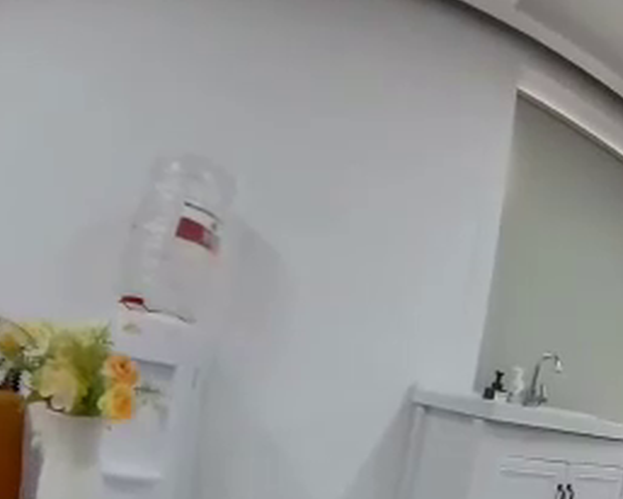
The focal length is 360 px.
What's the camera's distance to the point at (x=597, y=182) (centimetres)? 183 cm.
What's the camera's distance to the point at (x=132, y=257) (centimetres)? 109 cm.
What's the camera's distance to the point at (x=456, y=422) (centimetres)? 91 cm.
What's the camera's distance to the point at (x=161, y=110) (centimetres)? 154 cm.
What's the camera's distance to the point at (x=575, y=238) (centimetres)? 167 cm.
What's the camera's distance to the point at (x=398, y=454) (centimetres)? 117 cm.
